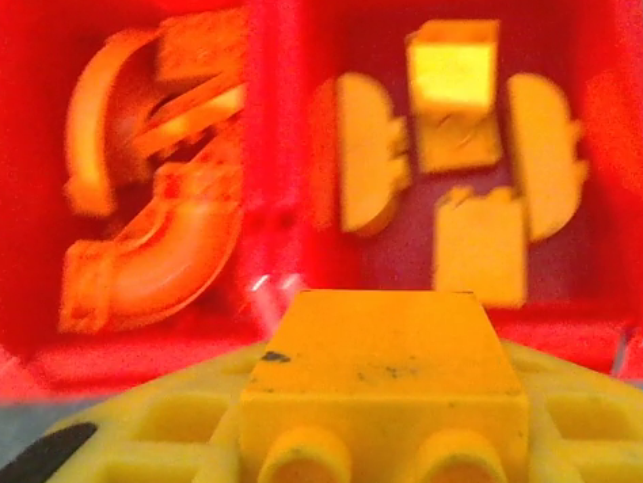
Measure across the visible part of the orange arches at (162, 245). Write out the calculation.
Physical size: about 4.1 cm
Opposite edges: (136, 216), (202, 290)
Apparent size = sqrt((202 - 136)^2 + (290 - 216)^2) = 99 px
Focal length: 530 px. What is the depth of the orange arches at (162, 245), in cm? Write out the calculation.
Distance from the camera = focal length * physical size / apparent size = 530 * 4.1 / 99 = 21.9 cm
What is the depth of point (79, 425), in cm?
6.3
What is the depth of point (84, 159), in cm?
21.4
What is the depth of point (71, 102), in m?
0.214
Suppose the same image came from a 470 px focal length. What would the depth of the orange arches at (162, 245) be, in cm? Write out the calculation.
Distance from the camera = focal length * physical size / apparent size = 470 * 4.1 / 99 = 19.5 cm
